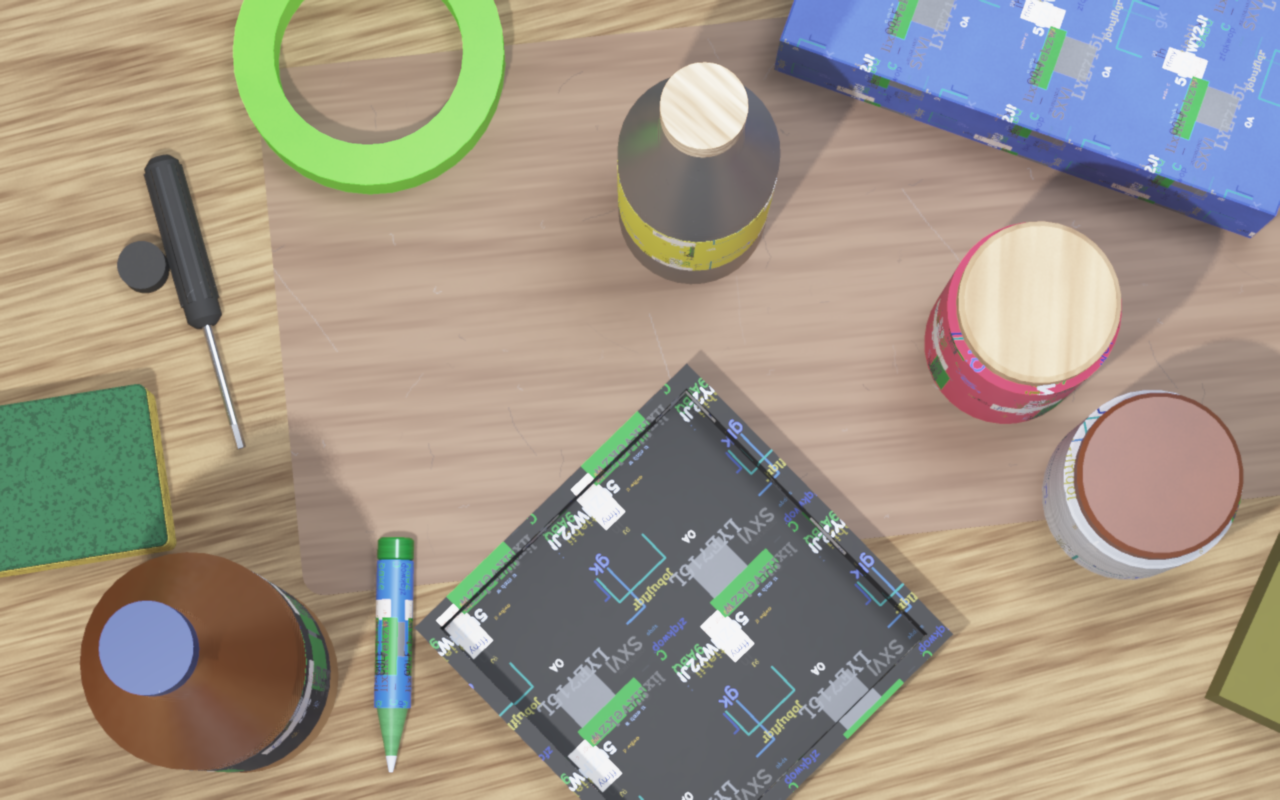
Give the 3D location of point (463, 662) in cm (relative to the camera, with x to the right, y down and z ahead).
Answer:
(-6.9, 10.3, 145.8)

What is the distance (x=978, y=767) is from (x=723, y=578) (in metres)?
0.126

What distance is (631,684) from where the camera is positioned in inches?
58.32

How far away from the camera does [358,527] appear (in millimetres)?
1491

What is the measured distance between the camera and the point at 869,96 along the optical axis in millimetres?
1495

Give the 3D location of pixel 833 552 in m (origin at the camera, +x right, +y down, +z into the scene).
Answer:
(0.077, 0.061, 1.487)

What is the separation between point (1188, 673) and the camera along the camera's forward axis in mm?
1486

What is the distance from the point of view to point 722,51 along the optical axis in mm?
1512

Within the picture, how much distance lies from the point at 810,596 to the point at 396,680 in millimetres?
168

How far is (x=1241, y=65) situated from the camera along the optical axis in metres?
1.450

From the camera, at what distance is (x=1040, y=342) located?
53.68 inches

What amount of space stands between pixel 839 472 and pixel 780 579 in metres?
0.049

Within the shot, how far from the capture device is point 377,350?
149.8cm

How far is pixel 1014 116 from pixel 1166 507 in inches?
6.63
